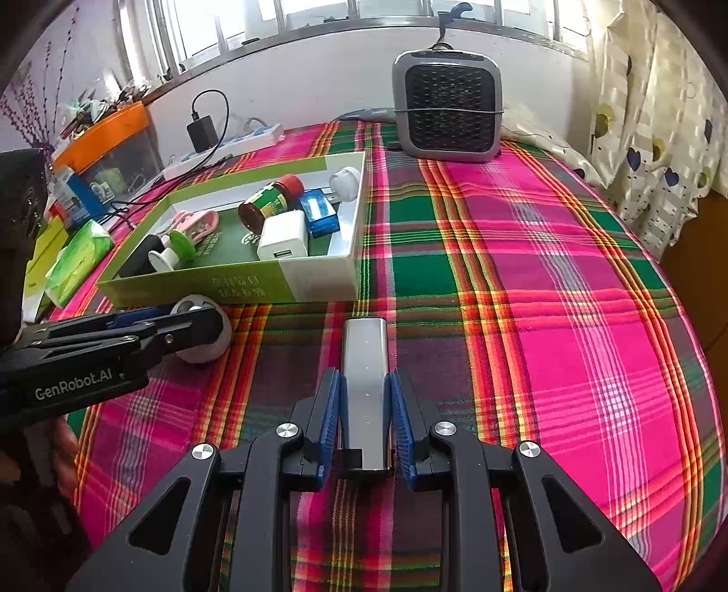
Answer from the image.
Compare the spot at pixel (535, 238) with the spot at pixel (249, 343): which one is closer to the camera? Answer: The spot at pixel (249, 343), it seems.
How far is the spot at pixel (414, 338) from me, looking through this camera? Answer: It's 14.2 cm away.
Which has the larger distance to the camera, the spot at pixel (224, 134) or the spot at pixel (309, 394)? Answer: The spot at pixel (224, 134), by depth.
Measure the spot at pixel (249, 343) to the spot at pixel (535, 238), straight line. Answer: Just about 21.3 cm.
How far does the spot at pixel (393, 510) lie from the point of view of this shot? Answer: It's about 9.1 cm away.
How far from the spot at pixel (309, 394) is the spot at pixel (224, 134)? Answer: My estimate is 60.8 cm.
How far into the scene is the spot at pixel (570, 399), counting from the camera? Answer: About 10.6 cm.
